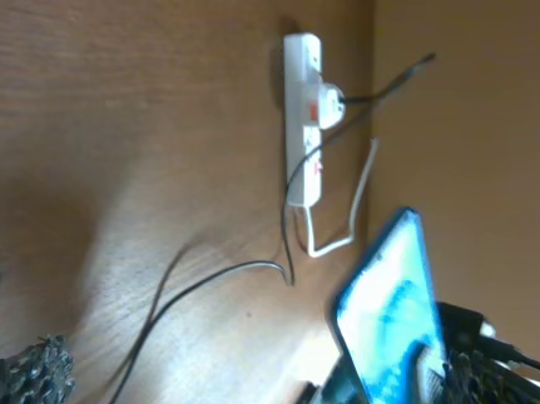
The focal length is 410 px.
1. Left or right: which way must the jaws travel to line up with the phone @ <384, 314>?
Right
2. Left or right: which way must the jaws travel to line up with the white adapter @ <313, 105>?
Right
3. how far do I still have to push forward to be even with the white adapter @ <313, 105>
[centimetres] A rough figure will do.
Approx. 40 cm
4. how far is the phone @ <384, 314> in front of gripper along the direction its pointing
[centimetres] A rough figure will do.
Approx. 9 cm
